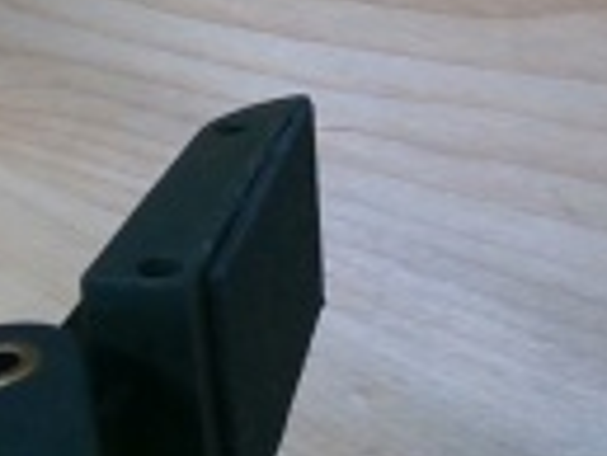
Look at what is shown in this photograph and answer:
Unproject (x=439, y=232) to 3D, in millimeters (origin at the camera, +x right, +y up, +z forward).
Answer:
(22, -1, 160)

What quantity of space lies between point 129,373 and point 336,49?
0.117 meters

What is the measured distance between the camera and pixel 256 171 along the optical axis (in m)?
0.089

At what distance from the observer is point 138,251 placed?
0.077 meters

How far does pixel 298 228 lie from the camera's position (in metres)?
0.097

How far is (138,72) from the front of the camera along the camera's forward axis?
18.7 cm

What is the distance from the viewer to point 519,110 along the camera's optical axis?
169mm

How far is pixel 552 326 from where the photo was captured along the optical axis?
0.147 meters

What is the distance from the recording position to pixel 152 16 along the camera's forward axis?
0.194 m

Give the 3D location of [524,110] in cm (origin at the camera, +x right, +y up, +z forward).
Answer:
(3.7, 2.0, 16.9)

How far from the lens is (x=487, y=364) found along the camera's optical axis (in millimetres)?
147

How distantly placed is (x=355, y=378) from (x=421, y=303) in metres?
0.015

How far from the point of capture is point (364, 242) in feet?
0.528

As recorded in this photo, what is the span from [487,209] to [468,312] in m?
0.018

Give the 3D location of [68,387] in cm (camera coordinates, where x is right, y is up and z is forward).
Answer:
(-1.4, -1.0, 6.9)

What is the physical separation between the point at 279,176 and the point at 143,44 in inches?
4.21
